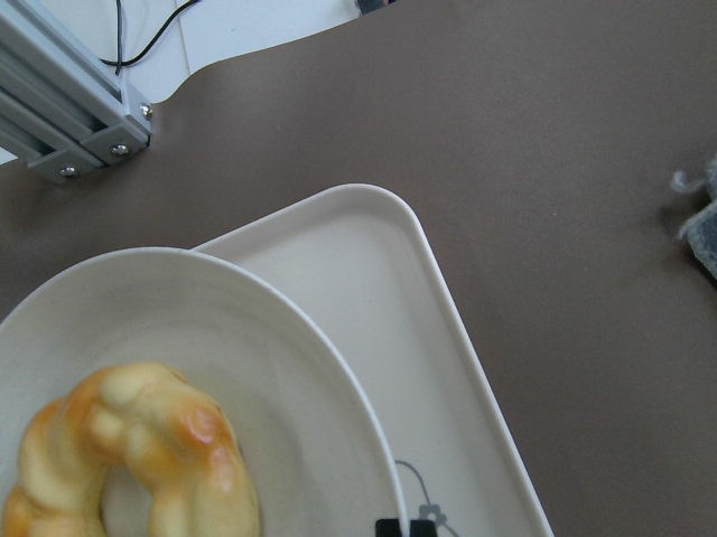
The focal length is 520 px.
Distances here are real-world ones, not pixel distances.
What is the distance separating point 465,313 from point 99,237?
20.3 centimetres

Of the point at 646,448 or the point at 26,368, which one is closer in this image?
the point at 646,448

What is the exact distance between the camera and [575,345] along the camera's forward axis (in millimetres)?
210

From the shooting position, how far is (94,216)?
0.955 feet

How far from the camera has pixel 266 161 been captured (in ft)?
0.900

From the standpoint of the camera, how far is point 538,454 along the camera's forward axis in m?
0.202

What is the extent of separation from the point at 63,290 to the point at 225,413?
0.083m

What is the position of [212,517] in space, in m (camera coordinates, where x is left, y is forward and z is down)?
(0.050, 0.177, 0.086)

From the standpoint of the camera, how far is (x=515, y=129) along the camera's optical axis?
245mm

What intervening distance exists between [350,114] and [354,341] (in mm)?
120

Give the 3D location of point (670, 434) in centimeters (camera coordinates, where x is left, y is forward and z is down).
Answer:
(-11.6, 19.3, 6.3)

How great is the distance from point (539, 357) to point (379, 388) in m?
0.068

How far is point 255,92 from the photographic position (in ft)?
0.951

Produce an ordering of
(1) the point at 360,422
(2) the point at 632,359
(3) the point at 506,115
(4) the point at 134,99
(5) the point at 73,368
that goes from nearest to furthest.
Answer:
(1) the point at 360,422 < (2) the point at 632,359 < (5) the point at 73,368 < (3) the point at 506,115 < (4) the point at 134,99

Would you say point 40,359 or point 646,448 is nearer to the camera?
point 646,448

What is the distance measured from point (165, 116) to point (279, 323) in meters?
0.169

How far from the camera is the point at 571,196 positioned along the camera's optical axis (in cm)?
22.9

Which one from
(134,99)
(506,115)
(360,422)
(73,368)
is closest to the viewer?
(360,422)

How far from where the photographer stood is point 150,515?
0.186m

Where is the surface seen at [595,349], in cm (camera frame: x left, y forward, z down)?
(-9.4, 20.8, 3.3)

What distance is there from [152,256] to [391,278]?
0.102 metres

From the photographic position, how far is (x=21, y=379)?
0.220 metres

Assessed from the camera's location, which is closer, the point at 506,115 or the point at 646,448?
the point at 646,448
